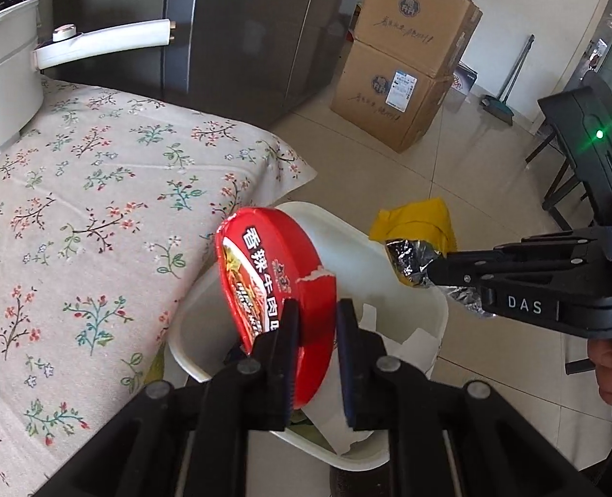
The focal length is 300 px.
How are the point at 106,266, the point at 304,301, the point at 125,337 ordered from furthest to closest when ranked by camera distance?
1. the point at 106,266
2. the point at 125,337
3. the point at 304,301

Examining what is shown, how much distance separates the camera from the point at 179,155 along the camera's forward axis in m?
0.27

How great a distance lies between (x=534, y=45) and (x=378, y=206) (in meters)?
2.25

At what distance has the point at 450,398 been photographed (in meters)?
0.07

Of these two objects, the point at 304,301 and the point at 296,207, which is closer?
the point at 304,301

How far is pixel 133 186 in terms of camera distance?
234 mm

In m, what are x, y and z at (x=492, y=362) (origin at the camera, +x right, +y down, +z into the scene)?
(0.437, 0.278, 0.566)

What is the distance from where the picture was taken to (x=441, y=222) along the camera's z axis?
185mm

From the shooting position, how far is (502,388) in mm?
529

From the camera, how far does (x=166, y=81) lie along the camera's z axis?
424 millimetres

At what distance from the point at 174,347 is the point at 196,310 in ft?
0.15

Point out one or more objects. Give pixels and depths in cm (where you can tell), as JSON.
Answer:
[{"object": "red instant-noodle lid", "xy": [272, 287], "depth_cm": 13.5}, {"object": "white trash bin", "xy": [406, 292]}, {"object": "floral cloth", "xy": [63, 219], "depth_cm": 19.5}, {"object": "wrapper", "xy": [415, 224], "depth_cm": 18.3}]

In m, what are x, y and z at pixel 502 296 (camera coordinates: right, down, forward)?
(0.092, 0.024, 0.117)

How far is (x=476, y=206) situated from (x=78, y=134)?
42.73 inches

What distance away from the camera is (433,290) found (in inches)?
12.12

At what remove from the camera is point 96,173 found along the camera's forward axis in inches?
9.20

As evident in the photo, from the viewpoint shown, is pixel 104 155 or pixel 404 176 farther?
pixel 404 176

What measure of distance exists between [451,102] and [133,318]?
2027mm
